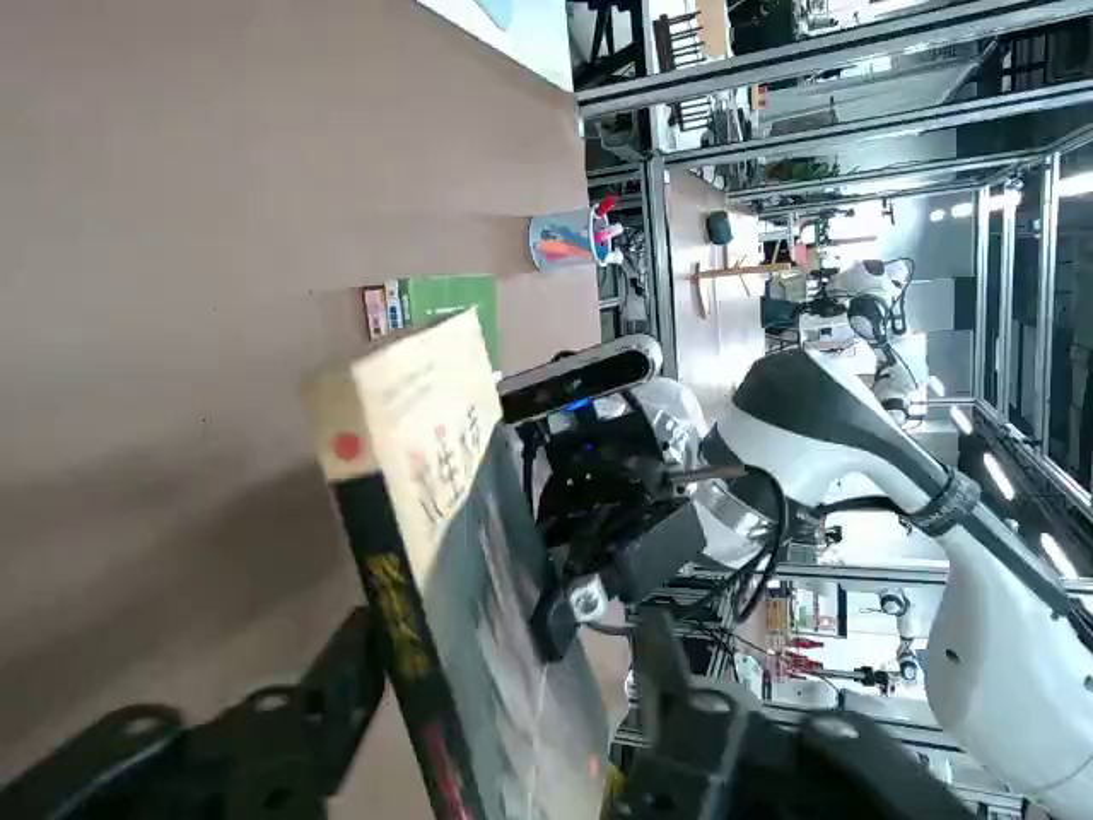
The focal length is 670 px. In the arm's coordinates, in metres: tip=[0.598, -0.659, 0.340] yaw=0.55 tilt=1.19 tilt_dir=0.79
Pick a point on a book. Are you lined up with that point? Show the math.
Book: at (463, 566)
Where the gripper would land if lowered vertically: (482, 631)
Error right in the picture ≈ -0.004 m
Error up in the picture ≈ 0.016 m
Picture right, in the arm's axes = (cos(yaw), sin(yaw)) = (cos(0.55), sin(0.55)) = (0.853, 0.523)
Picture up, in the arm's axes = (-sin(yaw), cos(yaw)) = (-0.523, 0.853)
Move = error right * picture right + error up * picture up = -0.004 * (0.853, 0.523) + 0.016 * (-0.523, 0.853) = (-0.012, 0.012) m
Goal = tip + move = (0.598, -0.659) + (-0.012, 0.012) = (0.586, -0.647) m
Distance to move = sqrt((-0.012)^2 + 0.012^2) = 0.017 m
Lined up (within 0.02 m)? 0.017 < 0.02, so yes
